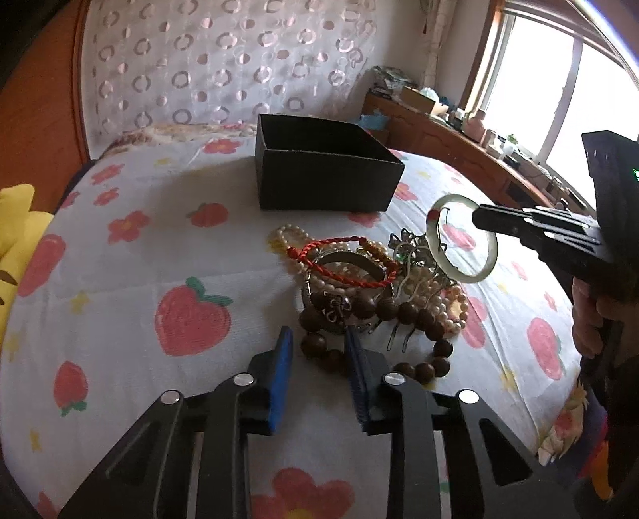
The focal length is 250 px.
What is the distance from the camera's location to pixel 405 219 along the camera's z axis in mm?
246

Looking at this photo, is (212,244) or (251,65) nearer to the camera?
(212,244)

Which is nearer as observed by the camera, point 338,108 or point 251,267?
point 251,267

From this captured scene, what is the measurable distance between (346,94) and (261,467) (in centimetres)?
233.6

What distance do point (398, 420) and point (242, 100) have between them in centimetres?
212.4

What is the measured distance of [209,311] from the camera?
13.5 cm

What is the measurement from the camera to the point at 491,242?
0.544 ft

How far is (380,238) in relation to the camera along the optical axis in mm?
214

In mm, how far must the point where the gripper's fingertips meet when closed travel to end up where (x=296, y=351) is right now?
15

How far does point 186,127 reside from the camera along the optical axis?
98.4 cm

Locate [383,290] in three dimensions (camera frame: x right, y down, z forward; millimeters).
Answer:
(41, 12, 153)

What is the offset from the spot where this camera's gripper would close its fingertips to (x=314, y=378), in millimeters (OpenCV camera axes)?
(-2, 22, -8)

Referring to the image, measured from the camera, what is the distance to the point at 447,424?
2.39 inches

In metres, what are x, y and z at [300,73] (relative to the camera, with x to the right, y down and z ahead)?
(-0.153, -1.589, 1.491)

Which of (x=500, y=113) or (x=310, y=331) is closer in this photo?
(x=310, y=331)

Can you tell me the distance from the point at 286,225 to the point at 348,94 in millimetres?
2184

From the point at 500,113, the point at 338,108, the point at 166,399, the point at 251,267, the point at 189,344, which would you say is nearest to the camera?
the point at 166,399

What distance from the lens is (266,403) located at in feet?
0.231

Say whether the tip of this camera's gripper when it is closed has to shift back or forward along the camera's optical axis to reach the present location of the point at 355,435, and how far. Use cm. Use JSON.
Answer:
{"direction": "back", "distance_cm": 2.6}

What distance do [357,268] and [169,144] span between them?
1.088 feet

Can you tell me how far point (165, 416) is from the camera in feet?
0.178

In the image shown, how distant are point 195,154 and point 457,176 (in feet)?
1.549

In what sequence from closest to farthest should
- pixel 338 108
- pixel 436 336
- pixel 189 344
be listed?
pixel 189 344 → pixel 436 336 → pixel 338 108

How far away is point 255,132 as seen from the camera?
105.6 centimetres

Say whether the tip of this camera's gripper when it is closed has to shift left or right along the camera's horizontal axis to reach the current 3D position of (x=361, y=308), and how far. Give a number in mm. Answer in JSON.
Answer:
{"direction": "right", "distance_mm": 23}

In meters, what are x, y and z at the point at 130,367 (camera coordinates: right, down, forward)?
(-0.105, 0.053, 0.099)

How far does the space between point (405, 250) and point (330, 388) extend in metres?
0.110
